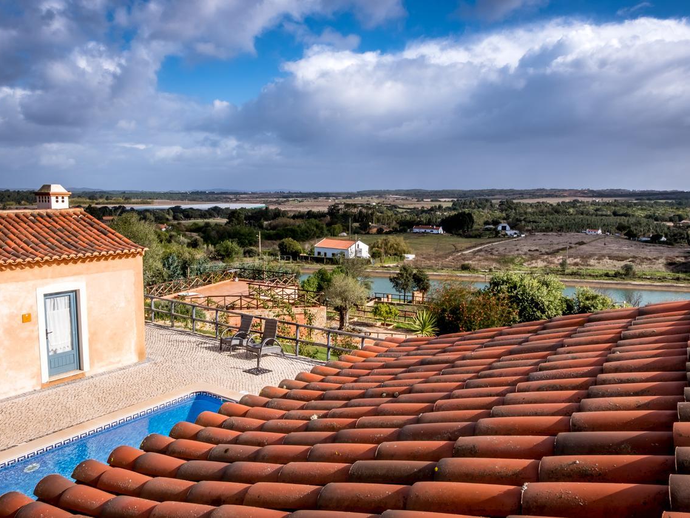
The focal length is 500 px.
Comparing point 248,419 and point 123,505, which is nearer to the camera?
point 123,505

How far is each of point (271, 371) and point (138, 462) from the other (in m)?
8.14

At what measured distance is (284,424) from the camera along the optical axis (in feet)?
11.8

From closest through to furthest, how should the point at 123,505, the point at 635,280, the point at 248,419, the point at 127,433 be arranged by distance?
the point at 123,505 < the point at 248,419 < the point at 127,433 < the point at 635,280

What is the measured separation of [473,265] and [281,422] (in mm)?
58755

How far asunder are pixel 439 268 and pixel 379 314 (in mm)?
32230

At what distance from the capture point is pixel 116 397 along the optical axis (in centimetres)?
973

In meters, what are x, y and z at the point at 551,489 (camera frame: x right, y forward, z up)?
(0.70, 1.66, -0.78)

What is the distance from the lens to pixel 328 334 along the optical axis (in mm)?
11080

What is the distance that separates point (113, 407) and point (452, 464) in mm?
8727

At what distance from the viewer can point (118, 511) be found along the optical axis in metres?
2.68

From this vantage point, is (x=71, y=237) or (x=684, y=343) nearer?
(x=684, y=343)

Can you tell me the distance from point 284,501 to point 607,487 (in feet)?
4.53

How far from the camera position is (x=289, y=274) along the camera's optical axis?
31061 mm

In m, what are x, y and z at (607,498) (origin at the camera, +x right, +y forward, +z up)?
(0.83, 1.56, -0.76)

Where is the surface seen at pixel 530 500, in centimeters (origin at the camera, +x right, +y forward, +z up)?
(62, 166, -81)

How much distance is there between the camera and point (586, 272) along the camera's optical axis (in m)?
53.9

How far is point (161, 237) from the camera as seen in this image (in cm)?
4837

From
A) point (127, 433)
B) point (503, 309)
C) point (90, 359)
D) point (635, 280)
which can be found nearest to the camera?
point (127, 433)

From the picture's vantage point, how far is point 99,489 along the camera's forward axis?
3.14 m

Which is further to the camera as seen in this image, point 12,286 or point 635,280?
point 635,280

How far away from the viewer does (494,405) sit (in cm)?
274

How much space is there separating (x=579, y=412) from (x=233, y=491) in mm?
1731
